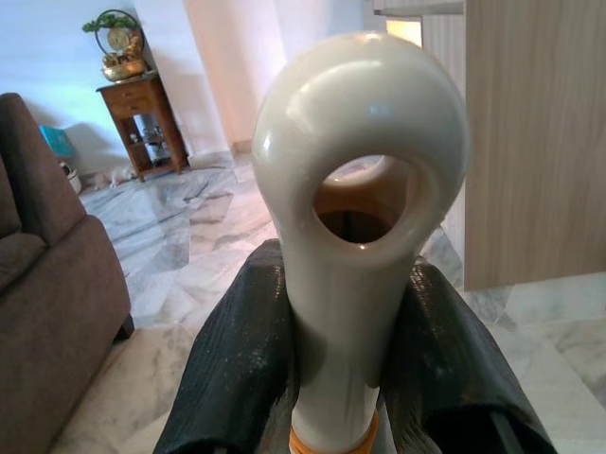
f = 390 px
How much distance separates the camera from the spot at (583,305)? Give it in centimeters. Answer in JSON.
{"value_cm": 103.8}
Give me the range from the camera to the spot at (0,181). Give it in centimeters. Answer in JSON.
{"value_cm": 89.6}
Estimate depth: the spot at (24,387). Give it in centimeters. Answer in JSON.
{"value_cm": 83.9}
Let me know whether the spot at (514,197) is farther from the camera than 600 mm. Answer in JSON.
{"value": true}
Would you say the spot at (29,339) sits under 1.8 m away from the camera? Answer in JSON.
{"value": true}
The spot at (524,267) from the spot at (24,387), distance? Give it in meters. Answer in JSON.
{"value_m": 1.299}
